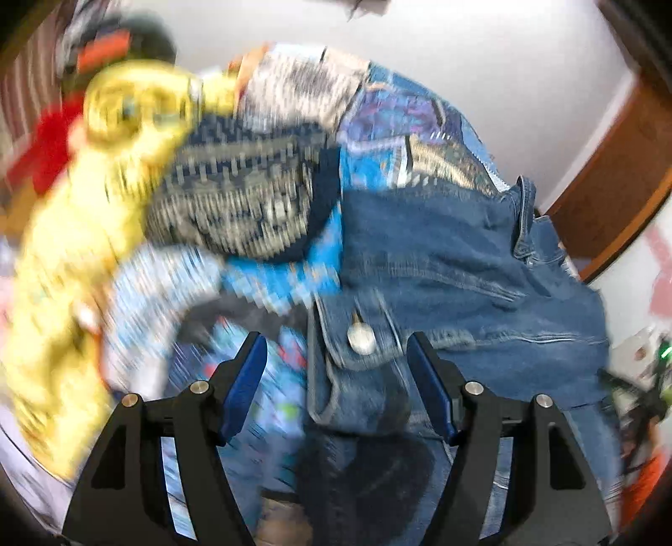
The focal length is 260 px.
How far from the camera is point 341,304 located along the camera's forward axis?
7.01 inches

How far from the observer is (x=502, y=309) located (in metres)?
0.22

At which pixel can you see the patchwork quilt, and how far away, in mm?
[403, 122], 426 mm

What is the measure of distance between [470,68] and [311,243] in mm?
1543

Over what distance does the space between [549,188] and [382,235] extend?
2380 millimetres

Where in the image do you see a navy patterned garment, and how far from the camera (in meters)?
[244, 206], 0.250 meters

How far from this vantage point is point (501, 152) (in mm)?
1414

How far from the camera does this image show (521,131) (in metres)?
1.24

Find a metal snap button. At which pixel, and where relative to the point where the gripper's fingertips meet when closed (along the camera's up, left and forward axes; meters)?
(361,339), offset (-0.010, -0.016, 0.033)

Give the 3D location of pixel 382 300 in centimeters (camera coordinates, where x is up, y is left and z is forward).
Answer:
(-2.1, -3.3, 18.3)

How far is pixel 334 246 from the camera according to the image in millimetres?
232

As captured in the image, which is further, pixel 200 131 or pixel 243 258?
pixel 200 131

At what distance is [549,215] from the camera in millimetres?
1655

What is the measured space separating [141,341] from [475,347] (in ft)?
0.94

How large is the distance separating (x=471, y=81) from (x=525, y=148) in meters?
0.69

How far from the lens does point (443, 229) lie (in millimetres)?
235

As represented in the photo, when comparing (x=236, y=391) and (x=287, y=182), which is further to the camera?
(x=287, y=182)

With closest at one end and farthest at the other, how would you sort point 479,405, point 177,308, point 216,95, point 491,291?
point 479,405 → point 177,308 → point 491,291 → point 216,95

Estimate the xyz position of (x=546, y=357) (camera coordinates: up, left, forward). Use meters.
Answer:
(-0.090, -0.217, 0.191)

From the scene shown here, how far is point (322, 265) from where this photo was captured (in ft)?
0.73

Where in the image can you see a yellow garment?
[84, 219]
